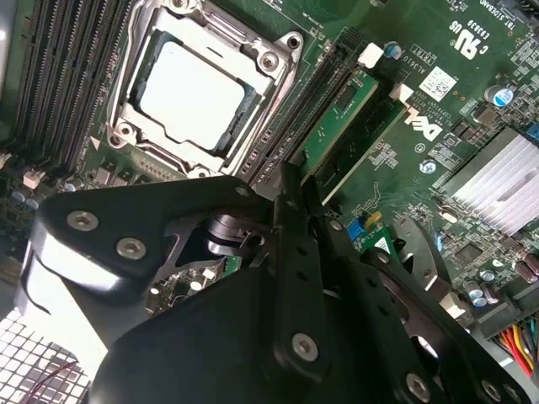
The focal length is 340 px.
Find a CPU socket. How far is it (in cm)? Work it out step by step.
Location: (200, 84)
Opposite edges: (121, 62), (273, 115)
Size in the image = √((273 - 121)² + (115 - 62)²) = 161 px
Physical size ≈ 7.8 cm
Depth = focal length · physical size / size in the image = 340 · 7.8 / 161 = 16.5 cm
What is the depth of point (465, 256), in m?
0.200
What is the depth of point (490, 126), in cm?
16.2
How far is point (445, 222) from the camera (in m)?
0.191
